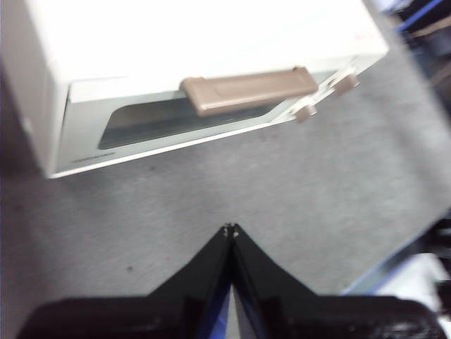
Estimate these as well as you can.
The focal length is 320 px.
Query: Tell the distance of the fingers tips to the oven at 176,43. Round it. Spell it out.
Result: fifteen centimetres
